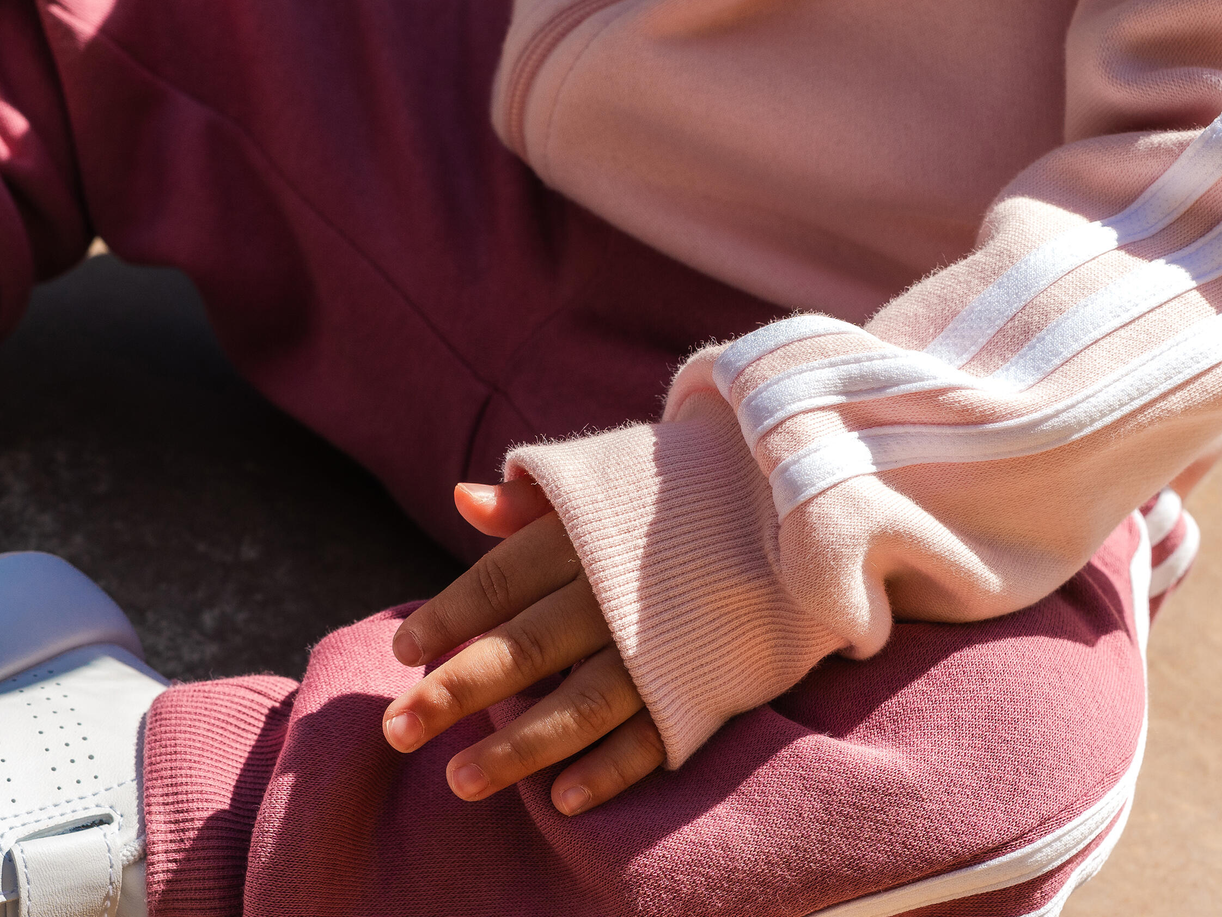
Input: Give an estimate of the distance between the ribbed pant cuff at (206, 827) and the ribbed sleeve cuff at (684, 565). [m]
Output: Going straight from the ribbed pant cuff at (206, 827) to the ribbed sleeve cuff at (684, 565) covers 0.120 m.
